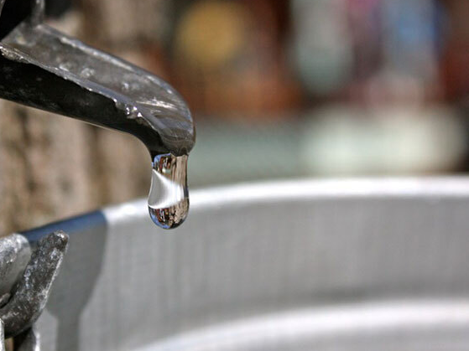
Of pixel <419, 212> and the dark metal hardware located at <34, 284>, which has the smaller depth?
the dark metal hardware located at <34, 284>

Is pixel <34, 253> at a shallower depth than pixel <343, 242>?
yes

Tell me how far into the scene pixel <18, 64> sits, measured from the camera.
0.162 m

